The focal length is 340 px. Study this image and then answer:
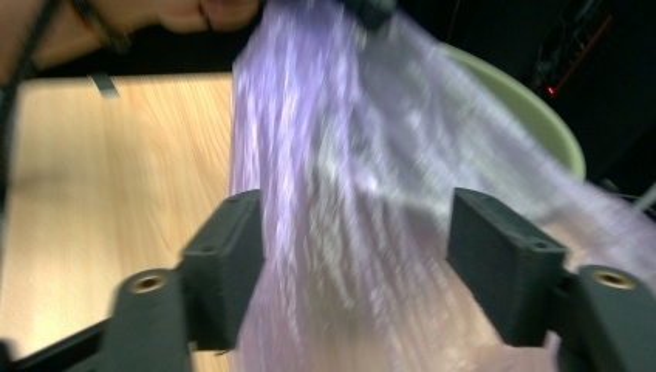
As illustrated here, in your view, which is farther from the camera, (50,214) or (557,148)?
(50,214)

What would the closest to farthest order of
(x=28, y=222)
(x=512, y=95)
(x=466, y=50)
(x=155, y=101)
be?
(x=512, y=95), (x=28, y=222), (x=155, y=101), (x=466, y=50)

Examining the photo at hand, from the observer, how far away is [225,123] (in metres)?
0.48

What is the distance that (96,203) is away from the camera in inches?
13.33

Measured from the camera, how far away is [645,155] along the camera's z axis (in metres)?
1.51

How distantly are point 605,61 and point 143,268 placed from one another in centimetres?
203.1

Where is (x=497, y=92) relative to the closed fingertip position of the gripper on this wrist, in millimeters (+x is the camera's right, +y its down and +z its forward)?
(128, -82, 157)

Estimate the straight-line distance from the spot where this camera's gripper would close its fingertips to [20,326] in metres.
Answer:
0.29

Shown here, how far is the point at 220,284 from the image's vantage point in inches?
2.68

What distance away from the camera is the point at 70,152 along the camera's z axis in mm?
382

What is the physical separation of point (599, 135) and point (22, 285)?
195.0cm

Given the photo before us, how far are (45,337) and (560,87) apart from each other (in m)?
2.24

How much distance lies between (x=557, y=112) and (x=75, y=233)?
2152 millimetres

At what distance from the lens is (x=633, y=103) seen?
1371 mm

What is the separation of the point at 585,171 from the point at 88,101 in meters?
1.87

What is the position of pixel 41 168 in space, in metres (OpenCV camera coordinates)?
(-0.307, -0.019, 0.358)

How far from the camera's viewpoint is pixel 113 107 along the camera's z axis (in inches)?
17.78

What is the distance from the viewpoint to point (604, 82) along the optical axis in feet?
5.04

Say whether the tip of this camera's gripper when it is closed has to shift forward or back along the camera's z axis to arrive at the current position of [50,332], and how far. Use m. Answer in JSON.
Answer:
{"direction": "forward", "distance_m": 0.138}

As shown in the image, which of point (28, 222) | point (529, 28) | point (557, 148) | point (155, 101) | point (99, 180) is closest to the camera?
point (557, 148)

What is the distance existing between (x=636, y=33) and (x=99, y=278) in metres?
2.03

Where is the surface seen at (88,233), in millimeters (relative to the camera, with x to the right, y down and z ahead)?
(-224, 44, 314)

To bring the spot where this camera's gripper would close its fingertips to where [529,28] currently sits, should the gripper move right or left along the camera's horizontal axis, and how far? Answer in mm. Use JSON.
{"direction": "right", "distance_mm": 791}

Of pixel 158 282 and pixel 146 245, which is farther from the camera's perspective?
pixel 146 245

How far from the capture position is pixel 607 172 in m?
1.46

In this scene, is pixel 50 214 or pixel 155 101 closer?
pixel 50 214

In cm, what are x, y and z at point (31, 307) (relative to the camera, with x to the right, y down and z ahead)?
(-23.0, 9.5, 26.0)
